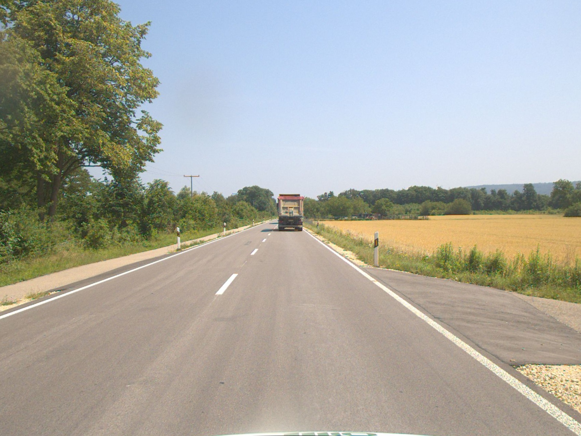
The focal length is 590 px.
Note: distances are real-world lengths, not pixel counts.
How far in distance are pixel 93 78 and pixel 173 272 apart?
724 inches

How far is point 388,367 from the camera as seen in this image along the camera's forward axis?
6.00m

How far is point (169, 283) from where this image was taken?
13.8 meters

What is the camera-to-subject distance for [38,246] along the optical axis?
2216 centimetres

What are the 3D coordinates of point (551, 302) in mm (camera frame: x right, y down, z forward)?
(5548, 1712, 12391)

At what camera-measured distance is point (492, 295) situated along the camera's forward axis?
12519 millimetres

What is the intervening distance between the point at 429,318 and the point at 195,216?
59.0 m

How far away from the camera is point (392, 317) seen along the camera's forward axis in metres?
8.96

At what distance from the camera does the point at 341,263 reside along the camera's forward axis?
1875 centimetres

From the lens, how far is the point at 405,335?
7.61 metres

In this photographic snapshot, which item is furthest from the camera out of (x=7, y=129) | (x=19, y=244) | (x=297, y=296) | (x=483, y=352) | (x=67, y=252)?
(x=7, y=129)

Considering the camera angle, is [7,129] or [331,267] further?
[7,129]

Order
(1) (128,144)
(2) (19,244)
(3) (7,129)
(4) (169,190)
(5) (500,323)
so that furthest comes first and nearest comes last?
1. (4) (169,190)
2. (1) (128,144)
3. (3) (7,129)
4. (2) (19,244)
5. (5) (500,323)

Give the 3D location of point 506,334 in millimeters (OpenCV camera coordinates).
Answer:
(3003, 1543, 8108)

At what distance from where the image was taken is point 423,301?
419 inches

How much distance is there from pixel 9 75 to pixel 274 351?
1931 centimetres

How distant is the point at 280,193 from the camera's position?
68.2 m

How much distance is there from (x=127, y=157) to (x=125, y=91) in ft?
23.1

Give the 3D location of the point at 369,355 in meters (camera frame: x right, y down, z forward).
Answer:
(0.87, 1.46, 6.50)

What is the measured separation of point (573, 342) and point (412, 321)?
7.87 feet

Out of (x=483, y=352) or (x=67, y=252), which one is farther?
(x=67, y=252)

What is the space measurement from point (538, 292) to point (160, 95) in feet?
98.7
